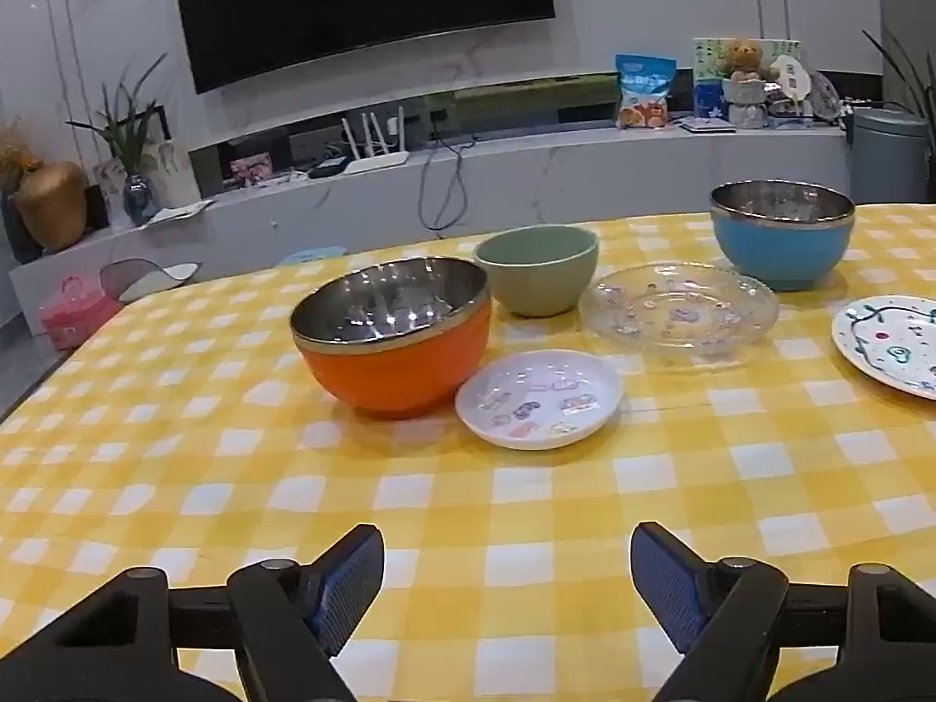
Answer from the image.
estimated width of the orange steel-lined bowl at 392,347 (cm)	11.1
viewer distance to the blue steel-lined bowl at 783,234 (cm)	41.3
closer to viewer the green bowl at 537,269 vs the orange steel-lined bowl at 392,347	orange steel-lined bowl
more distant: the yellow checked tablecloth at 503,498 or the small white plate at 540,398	small white plate
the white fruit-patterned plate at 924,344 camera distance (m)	0.356
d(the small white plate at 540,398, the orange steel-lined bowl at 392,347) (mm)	99
